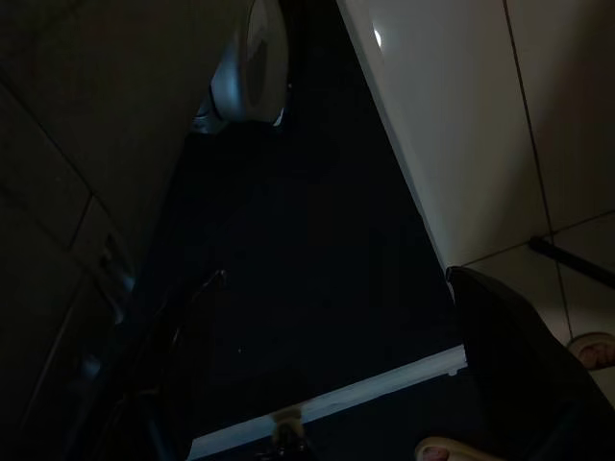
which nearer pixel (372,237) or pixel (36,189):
pixel (36,189)
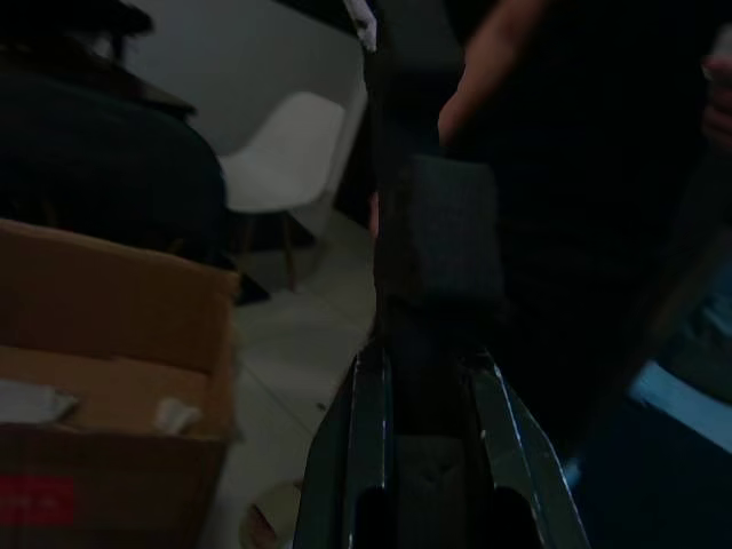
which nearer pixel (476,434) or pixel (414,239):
pixel (476,434)
